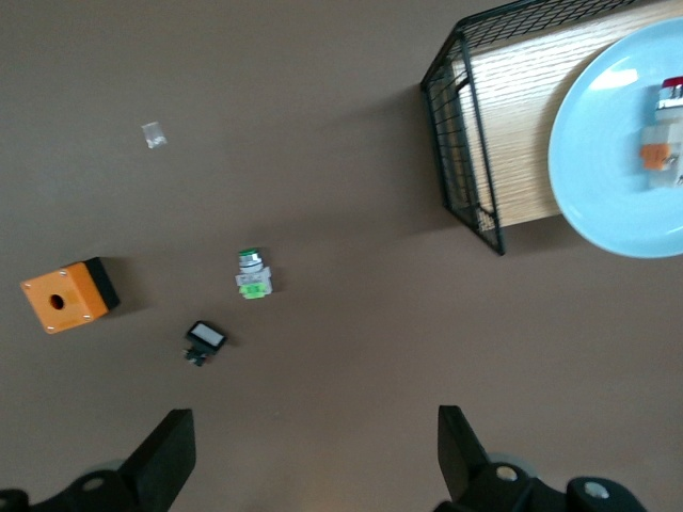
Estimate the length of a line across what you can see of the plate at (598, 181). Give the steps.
Physical size ≈ 16.7 cm
Edge pixels: (615, 44), (615, 253)
Size in pixels = 253 − 44 = 209 px
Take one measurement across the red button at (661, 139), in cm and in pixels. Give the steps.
Physical size ≈ 7.7 cm
Edge pixels: (661, 88), (661, 186)
Size in pixels = 186 − 88 = 98 px
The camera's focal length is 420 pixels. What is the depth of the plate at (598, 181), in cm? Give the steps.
Distance = focal length × physical size ÷ size in pixels = 420 × 16.7 ÷ 209 = 33.6 cm
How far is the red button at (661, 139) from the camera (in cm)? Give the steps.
Distance = focal length × physical size ÷ size in pixels = 420 × 7.7 ÷ 98 = 33.0 cm
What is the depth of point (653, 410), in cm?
58.3
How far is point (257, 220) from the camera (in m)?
0.55
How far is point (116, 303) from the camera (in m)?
0.59
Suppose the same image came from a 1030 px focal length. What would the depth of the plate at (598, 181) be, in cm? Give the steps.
Distance = focal length × physical size ÷ size in pixels = 1030 × 16.7 ÷ 209 = 82.3 cm
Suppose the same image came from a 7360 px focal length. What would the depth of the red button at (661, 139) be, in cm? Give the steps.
Distance = focal length × physical size ÷ size in pixels = 7360 × 7.7 ÷ 98 = 578.3 cm
